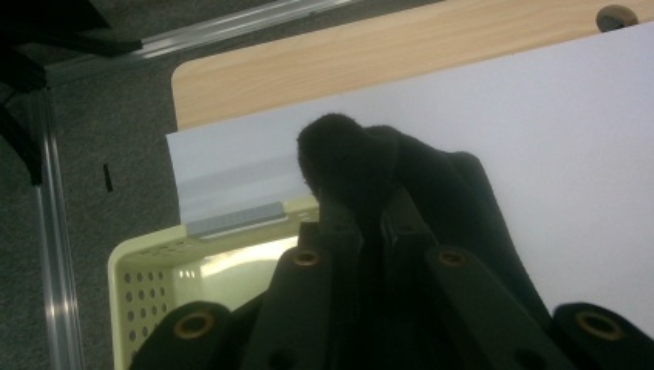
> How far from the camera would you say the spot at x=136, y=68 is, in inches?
45.8 inches
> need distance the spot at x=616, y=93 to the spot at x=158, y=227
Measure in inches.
43.4 inches
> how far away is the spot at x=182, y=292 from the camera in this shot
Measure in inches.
13.1 inches
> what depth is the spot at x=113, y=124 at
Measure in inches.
44.1 inches
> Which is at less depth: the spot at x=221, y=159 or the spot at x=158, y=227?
The spot at x=221, y=159
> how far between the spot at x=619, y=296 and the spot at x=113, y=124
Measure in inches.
51.9 inches
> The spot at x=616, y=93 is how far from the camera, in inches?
14.3 inches
